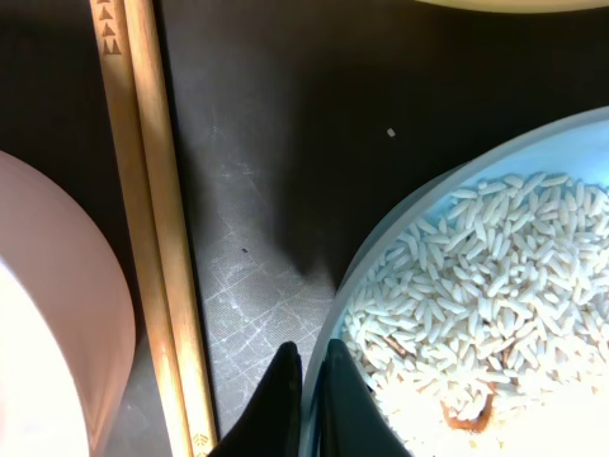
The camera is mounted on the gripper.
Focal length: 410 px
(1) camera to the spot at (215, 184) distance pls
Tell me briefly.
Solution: Roughly 11.2cm.
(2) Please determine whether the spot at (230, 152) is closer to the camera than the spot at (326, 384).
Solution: No
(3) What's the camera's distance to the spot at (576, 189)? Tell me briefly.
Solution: About 10.3cm.
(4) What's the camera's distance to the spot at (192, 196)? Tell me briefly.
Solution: Roughly 11.4cm.
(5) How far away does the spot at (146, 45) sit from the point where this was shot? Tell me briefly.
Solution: About 10.1cm.
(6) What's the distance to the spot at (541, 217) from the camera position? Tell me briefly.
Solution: 10.4cm from the camera.
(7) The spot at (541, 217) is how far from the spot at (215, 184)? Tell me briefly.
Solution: Roughly 8.6cm.
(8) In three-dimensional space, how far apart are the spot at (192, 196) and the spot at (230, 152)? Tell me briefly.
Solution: Approximately 1.6cm.
